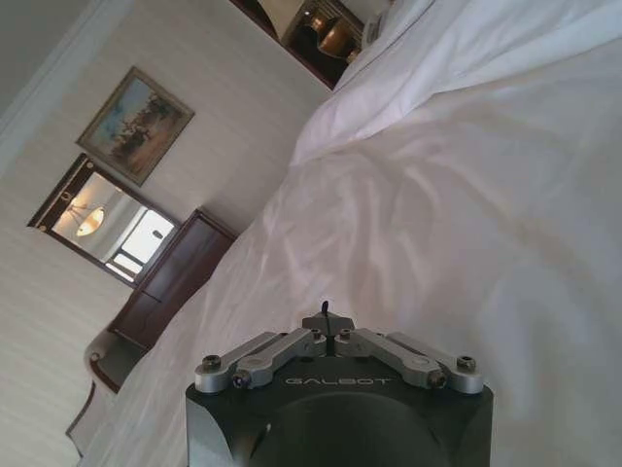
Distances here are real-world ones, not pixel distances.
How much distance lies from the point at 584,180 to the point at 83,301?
12.406 ft

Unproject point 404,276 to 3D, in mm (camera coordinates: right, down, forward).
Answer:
(70, 28, 272)

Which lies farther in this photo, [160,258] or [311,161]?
[160,258]

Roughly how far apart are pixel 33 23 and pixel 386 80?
3.103 m

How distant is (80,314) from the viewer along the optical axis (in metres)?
3.299

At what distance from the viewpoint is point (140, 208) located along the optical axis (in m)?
3.276

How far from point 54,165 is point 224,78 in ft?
5.244

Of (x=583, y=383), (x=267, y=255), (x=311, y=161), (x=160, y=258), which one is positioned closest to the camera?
(x=583, y=383)

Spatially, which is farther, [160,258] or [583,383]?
[160,258]

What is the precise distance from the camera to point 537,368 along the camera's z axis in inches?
6.31

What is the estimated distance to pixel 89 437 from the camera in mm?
3273

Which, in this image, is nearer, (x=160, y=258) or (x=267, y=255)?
(x=267, y=255)

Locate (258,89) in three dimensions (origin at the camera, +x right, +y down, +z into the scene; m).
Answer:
(-0.434, -1.314, 3.371)

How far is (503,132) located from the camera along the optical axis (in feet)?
0.936

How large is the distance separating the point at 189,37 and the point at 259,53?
609 millimetres

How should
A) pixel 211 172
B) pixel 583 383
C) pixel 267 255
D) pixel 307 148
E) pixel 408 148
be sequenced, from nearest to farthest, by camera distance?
pixel 583 383 < pixel 408 148 < pixel 267 255 < pixel 307 148 < pixel 211 172

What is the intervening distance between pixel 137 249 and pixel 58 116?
1253 millimetres

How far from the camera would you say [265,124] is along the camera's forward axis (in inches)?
134.62

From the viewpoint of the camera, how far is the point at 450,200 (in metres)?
0.276

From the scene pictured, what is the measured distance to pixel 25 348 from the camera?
3.244 meters

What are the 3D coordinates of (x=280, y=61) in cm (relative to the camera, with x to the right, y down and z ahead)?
(-23.6, -156.2, 337.9)

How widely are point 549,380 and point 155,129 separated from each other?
139.00 inches

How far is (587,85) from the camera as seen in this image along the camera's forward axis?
0.807 feet
